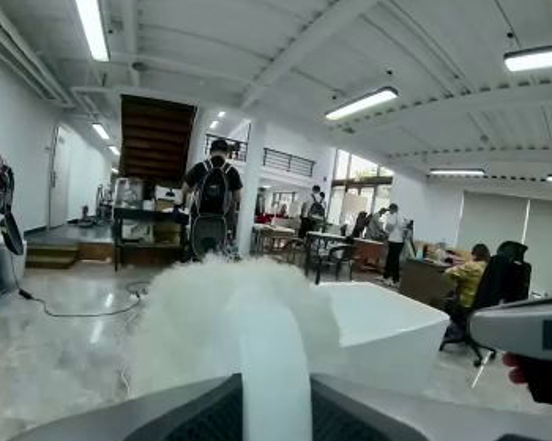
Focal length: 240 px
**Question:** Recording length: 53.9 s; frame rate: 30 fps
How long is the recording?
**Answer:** The recording is 53.9 seconds long.

**Question:** What's the distance between pixel (131, 114) and the point at pixel (272, 413)? [m]
**Answer:** 4.85 metres.

**Question:** For this image, determine the depth of the point at pixel (272, 413). [m]
**Answer:** 0.07 metres.

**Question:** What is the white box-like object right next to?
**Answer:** It is next to the fluffy, cream-coloured object in the foreground.

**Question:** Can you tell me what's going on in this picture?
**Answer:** A fluffy pale object and a white box-like object are close to the camera, while several people stand or sit among desks and chairs in a bright, high-ceilinged room.

**Question:** Camera distance of pixel (402, 100)? [m]
**Answer:** 3.00 metres.

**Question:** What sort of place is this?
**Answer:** An indoor open-plan office or workspace.

